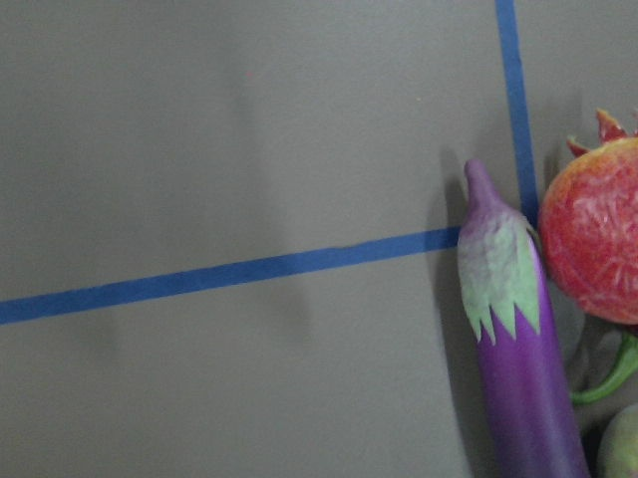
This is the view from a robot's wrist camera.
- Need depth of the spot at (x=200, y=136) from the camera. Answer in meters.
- 0.207 m, roughly.
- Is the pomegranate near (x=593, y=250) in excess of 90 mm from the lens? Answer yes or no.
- Yes
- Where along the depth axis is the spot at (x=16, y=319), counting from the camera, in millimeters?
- Roughly 201 mm.
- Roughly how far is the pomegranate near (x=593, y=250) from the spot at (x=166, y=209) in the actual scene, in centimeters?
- Roughly 18.0 cm in a straight line.
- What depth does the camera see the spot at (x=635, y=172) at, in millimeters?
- About 179 mm.
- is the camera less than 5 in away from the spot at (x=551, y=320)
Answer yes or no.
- No
